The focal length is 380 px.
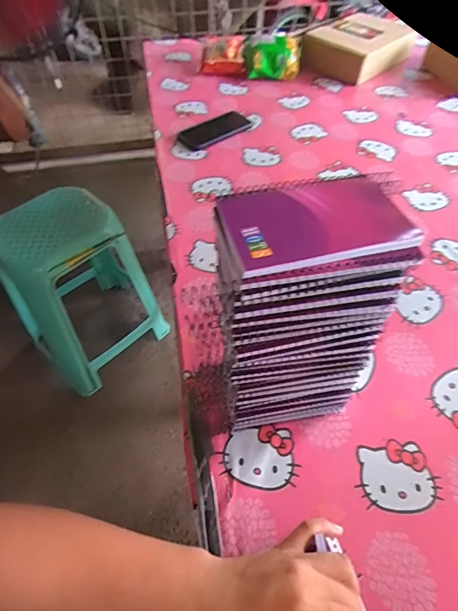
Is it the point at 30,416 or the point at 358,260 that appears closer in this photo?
the point at 358,260

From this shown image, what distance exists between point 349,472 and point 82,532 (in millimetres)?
281

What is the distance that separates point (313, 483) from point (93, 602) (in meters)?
0.239

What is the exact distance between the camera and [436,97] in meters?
0.976

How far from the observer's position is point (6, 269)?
1.049m

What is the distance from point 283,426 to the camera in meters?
0.451

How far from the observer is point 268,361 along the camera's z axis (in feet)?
1.086

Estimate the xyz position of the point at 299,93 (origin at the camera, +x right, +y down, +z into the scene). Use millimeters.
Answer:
(183, -546, 977)

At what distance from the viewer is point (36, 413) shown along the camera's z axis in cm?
127.5

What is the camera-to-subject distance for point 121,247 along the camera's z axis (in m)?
1.141

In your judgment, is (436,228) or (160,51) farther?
(160,51)

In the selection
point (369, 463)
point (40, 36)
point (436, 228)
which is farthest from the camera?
point (40, 36)

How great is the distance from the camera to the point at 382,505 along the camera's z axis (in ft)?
1.325

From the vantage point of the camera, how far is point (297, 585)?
26.0 centimetres

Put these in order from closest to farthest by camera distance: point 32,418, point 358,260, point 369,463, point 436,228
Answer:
point 358,260 → point 369,463 → point 436,228 → point 32,418

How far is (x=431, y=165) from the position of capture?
30.74 inches

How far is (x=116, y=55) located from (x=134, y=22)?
4.54 inches

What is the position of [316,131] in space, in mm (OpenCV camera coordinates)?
(197, -394, 859)

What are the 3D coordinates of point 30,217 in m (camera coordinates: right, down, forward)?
(-0.548, -0.242, 1.047)

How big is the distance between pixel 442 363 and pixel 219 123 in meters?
0.682

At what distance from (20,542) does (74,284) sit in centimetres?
133.9

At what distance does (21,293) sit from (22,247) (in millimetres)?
183
